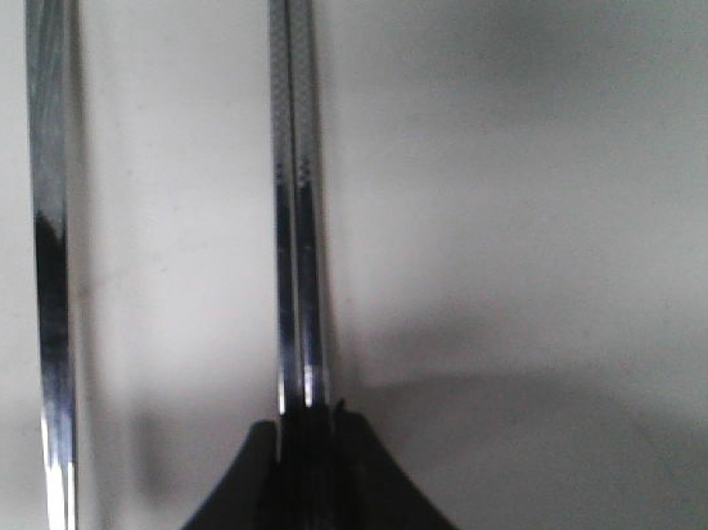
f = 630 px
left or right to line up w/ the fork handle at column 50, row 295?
left
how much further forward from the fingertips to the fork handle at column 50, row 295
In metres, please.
roughly 0.025 meters
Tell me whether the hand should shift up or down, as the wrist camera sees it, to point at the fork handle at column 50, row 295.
up
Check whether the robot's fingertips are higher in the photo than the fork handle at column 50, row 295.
no
